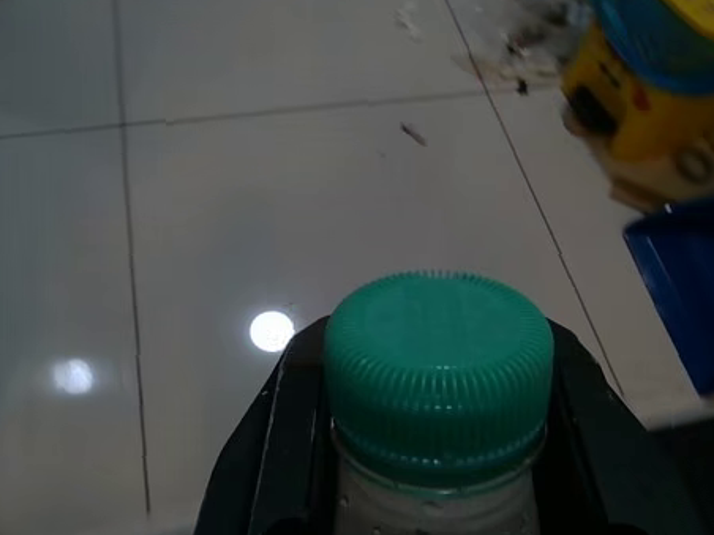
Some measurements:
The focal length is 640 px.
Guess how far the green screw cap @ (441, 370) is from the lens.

Somewhere near 64 mm.

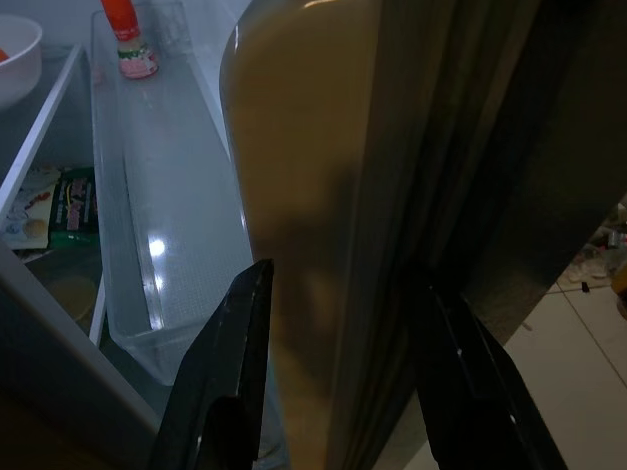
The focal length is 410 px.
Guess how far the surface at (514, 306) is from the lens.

Somewhere near 127 mm.

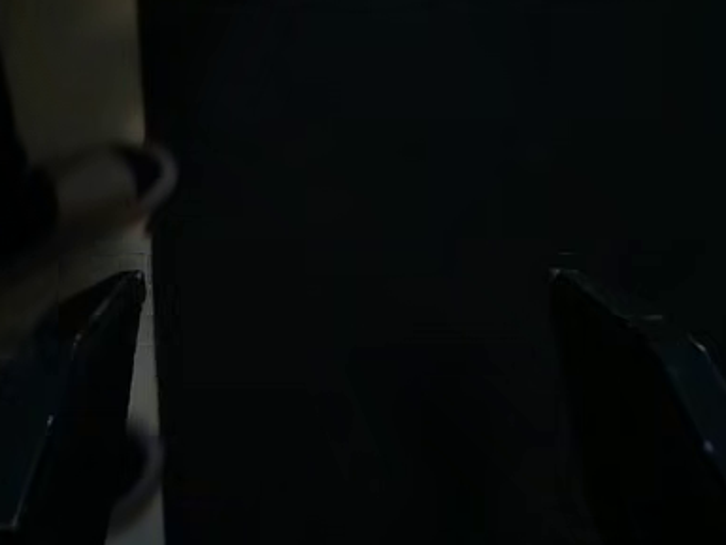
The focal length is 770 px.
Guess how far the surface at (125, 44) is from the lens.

Somewhere near 796 mm.

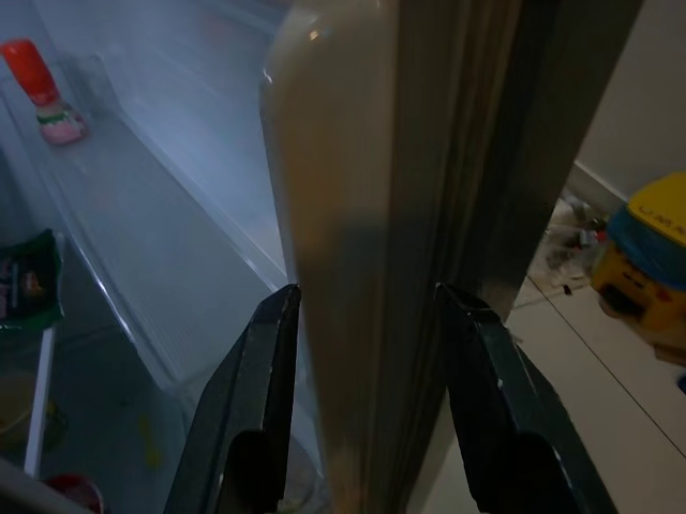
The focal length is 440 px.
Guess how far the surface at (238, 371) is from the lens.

Somewhere near 76 mm.

